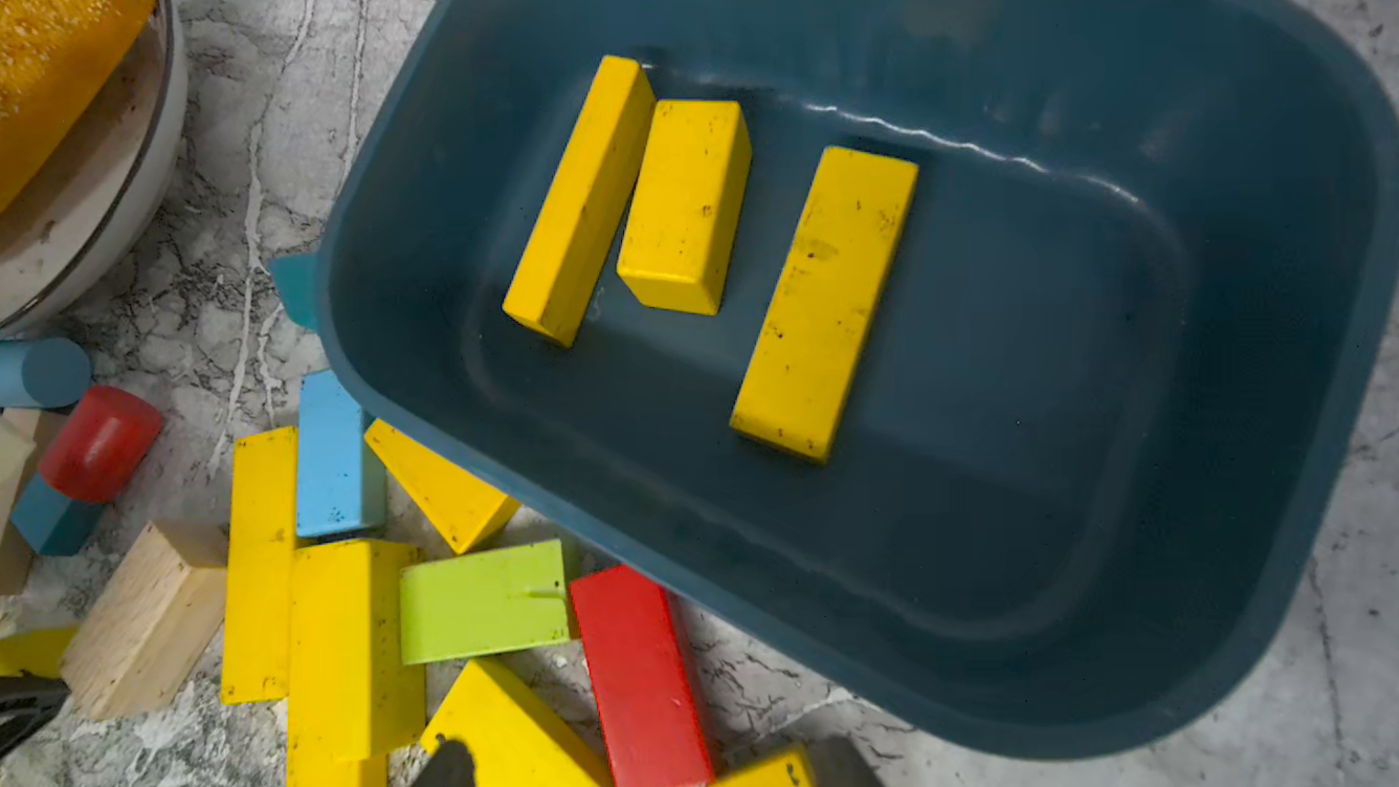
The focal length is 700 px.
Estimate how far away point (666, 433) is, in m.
0.234
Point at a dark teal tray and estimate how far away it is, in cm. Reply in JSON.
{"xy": [1243, 427], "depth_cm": 15.4}
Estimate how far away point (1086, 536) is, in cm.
19.2
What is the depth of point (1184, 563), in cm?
15.5
